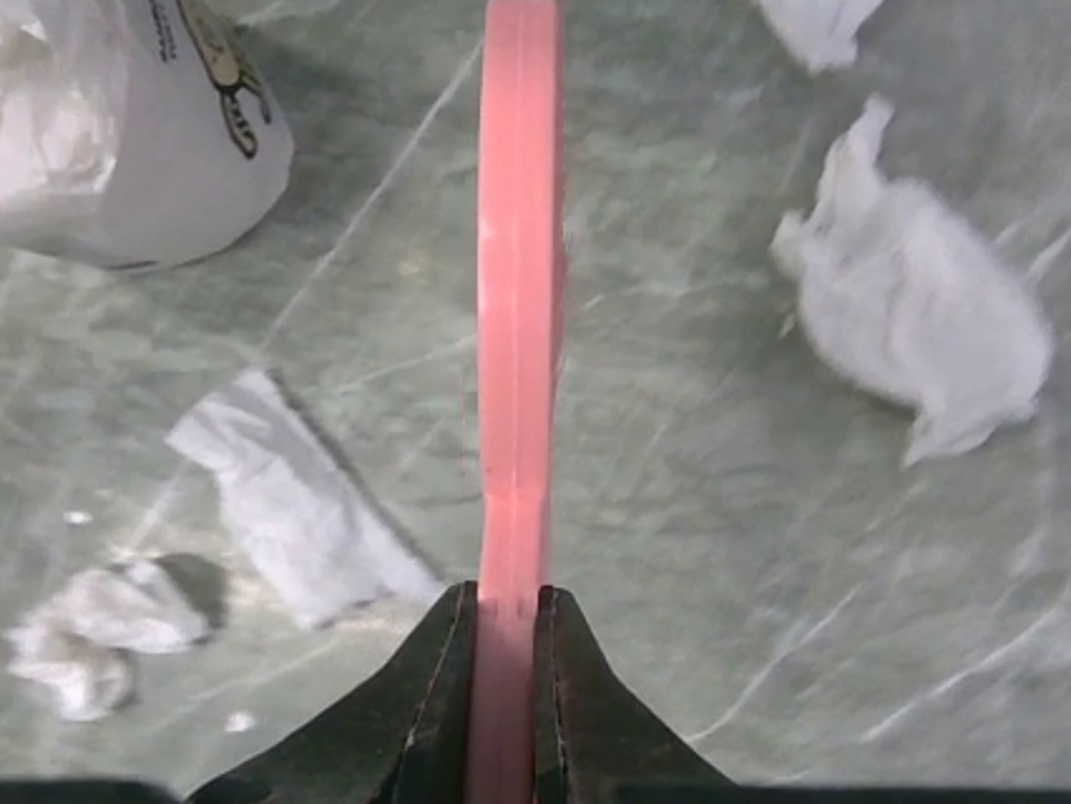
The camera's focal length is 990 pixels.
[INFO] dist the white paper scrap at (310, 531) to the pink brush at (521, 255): 27 cm
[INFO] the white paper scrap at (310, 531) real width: 5 cm
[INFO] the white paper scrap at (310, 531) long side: 10 cm
